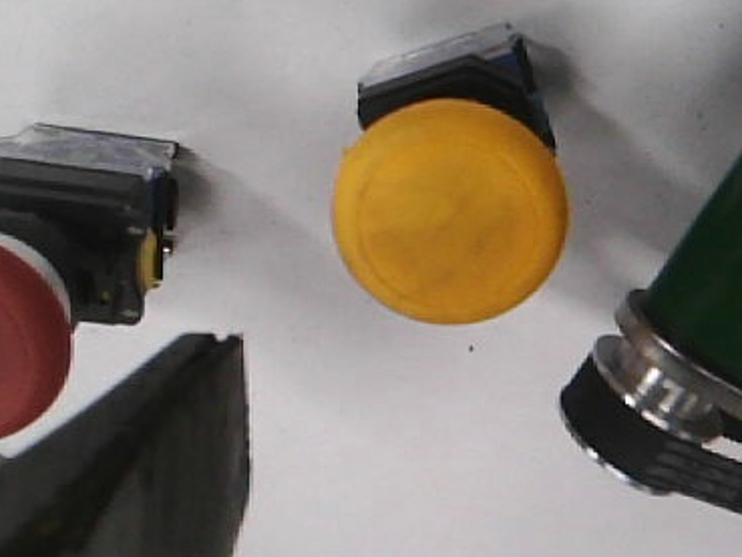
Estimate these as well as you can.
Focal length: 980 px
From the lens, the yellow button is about 16 cm away.
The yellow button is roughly 4 cm across.
